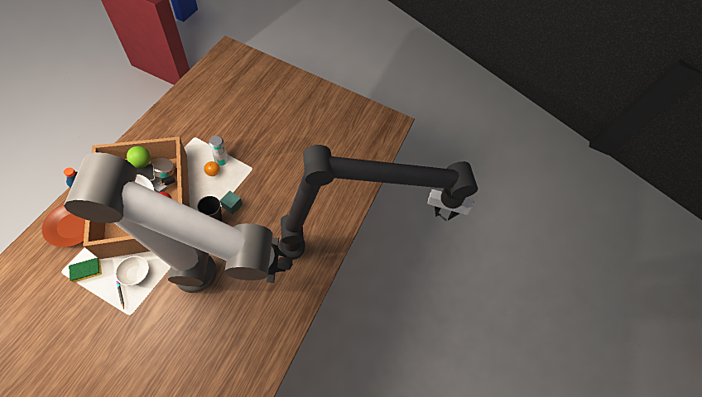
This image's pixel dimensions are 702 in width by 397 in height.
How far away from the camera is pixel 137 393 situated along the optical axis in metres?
1.162

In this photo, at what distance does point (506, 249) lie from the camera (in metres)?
2.341

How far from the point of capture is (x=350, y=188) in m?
1.604

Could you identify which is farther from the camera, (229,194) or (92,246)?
(229,194)

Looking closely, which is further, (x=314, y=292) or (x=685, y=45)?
(x=685, y=45)

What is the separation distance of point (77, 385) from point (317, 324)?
1057 millimetres

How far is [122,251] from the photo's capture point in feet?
4.350

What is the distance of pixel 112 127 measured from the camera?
2.399m

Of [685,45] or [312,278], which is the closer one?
[312,278]

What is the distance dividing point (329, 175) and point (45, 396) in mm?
1065

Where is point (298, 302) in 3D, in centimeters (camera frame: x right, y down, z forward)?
(-18.4, 36.3, 135.3)

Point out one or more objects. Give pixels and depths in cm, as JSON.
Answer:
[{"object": "cup", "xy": [210, 207], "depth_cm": 143.1}, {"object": "sponge", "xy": [84, 270], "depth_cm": 128.9}, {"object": "bowl", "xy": [132, 270], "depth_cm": 132.7}, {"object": "can", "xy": [218, 150], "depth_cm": 148.4}]

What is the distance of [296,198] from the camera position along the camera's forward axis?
1.101m

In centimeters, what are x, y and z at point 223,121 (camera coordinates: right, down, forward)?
(-55.6, -33.3, 168.5)

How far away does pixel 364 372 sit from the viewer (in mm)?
1906

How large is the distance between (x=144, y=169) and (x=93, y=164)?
658mm

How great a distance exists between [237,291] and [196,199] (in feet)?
1.322

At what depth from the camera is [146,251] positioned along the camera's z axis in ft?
4.468
